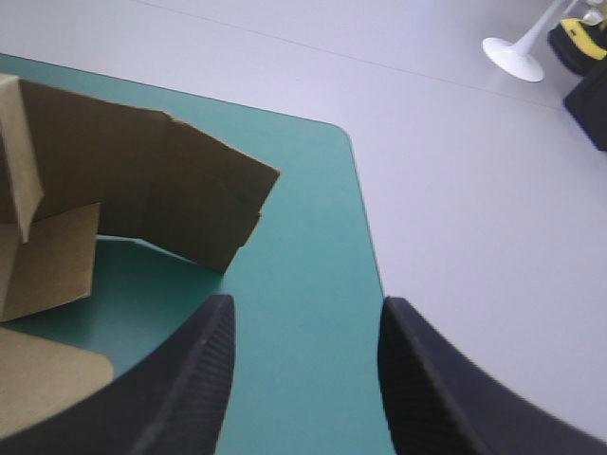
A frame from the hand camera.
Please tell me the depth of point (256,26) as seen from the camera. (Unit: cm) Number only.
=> 84.7
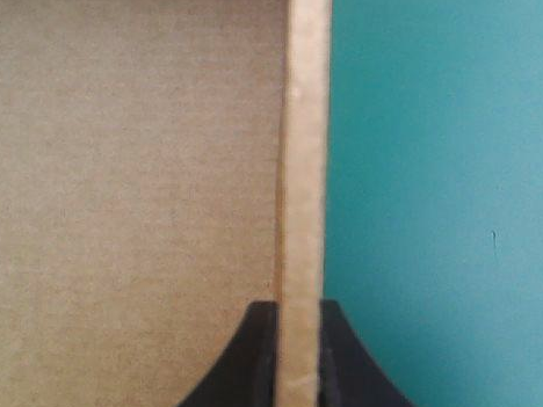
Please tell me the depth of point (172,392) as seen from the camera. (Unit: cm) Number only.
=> 17.5
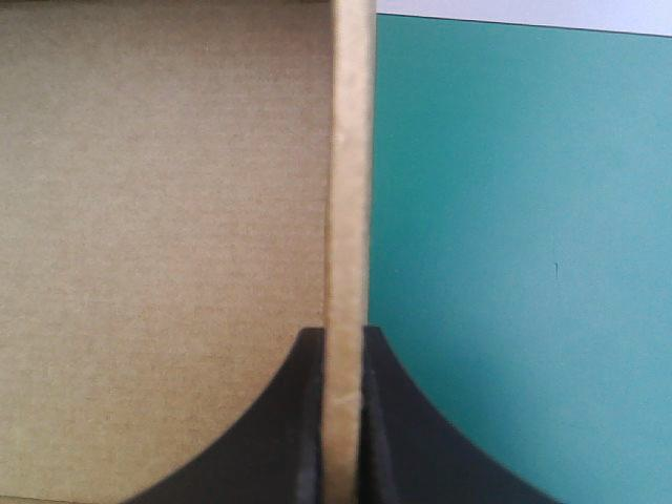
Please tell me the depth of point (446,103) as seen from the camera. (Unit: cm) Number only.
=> 46.6
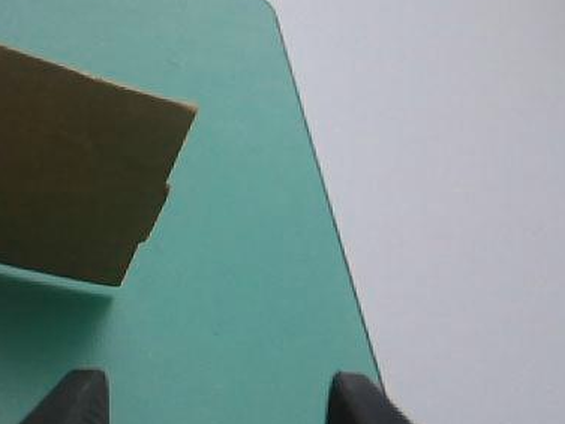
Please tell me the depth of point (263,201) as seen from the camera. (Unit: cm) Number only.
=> 50.4
